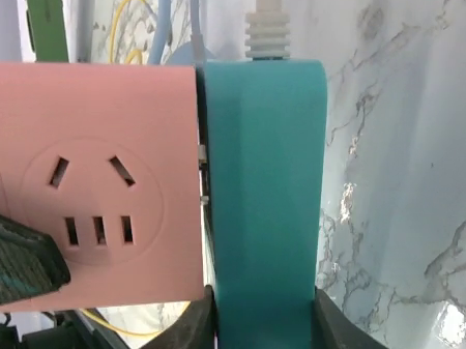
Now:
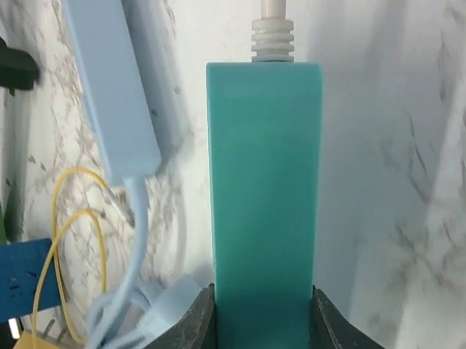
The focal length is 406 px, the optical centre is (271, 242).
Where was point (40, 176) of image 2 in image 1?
[102, 38]
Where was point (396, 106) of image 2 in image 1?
out of view
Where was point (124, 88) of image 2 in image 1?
out of view
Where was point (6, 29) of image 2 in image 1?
out of view
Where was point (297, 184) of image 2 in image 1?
moved
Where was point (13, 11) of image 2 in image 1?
out of view
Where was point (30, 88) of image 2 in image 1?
out of view
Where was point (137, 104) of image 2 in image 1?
out of view
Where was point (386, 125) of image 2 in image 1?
out of view
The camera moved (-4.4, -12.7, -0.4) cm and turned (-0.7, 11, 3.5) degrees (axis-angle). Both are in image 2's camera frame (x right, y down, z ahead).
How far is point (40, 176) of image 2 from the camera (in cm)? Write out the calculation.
Match in image 1: (102, 38)
Lens distortion: small
Corrected for the turn = (102, 38) rotated by (0.7, -11, -3.5) degrees = (-15, 23)
Disparity in y = 23 − 176 = -153 px
Pixels from centre = 23 − 242 = -219 px
Depth = (focal length × move down − pixels from centre × move ahead) / disparity = (406 × (-12.7) − (-219) × (-0.4)) / (-153) = (-5156.2 − 87.6) / (-153) = -5243.8 / (-153) = 34.3 cm
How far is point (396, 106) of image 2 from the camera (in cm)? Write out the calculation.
Match in image 1: out of view, so can't triangulate
Depth by eye ≈ 14.9 cm
